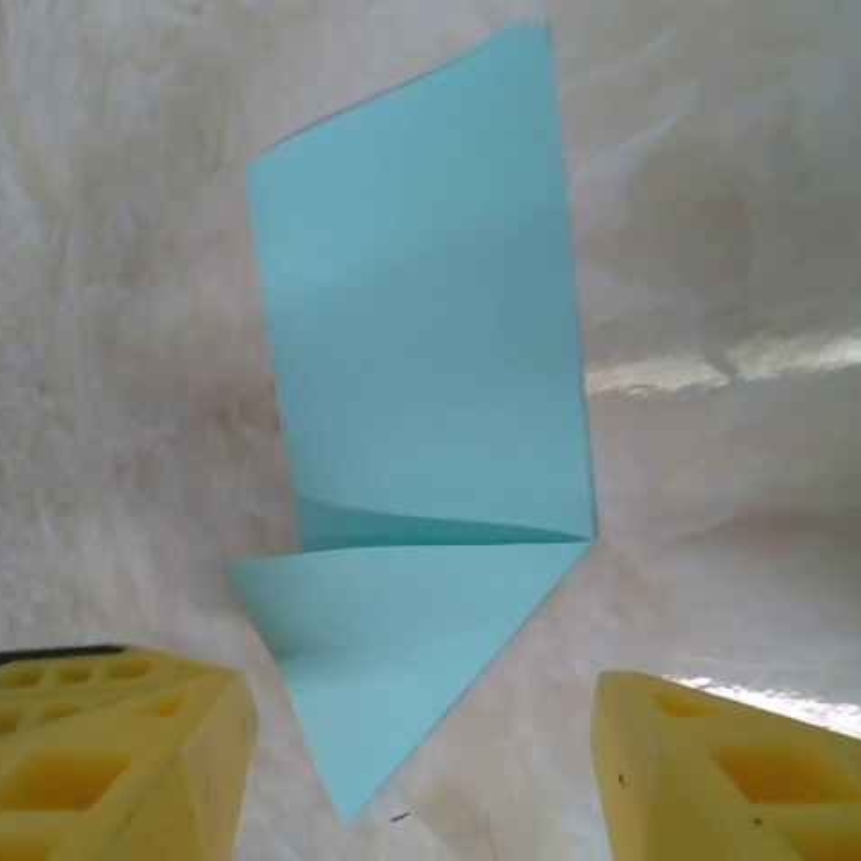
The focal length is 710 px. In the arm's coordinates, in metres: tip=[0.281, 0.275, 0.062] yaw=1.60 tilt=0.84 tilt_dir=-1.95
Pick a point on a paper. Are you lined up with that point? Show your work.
Paper: at (411, 216)
Where the gripper would land, going straight down: (624, 598)
Gap right in the image: about -0.053 m
Gap up in the image: about 0.074 m
Image right, in the arm's axes = (cos(yaw), sin(yaw)) = (cos(1.60), sin(1.60)) = (-0.029, 1.000)
Image up, in the arm's axes = (-sin(yaw), cos(yaw)) = (-1.000, -0.029)
Move = gap right * image right + gap up * image up = -0.053 * (-0.029, 1.000) + 0.074 * (-1.000, -0.029) = (-0.072, -0.055) m
New position = tip + move = (0.281, 0.275) + (-0.072, -0.055) = (0.209, 0.220) m
Distance to move = sqrt((-0.072)^2 + (-0.055)^2) = 0.091 m
Lined up (within 0.02 m)? 0.091 >= 0.02, so no
